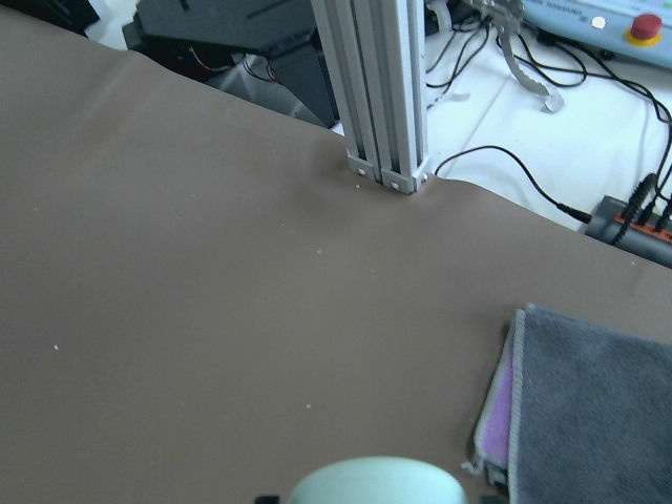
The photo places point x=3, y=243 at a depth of 0.45 m.
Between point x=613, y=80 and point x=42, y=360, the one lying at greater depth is point x=613, y=80.
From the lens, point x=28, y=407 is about 0.38 m away.
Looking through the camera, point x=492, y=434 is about 0.31 m away.
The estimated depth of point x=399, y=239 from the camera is 0.38 m.
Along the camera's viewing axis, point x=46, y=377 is 0.39 m out.
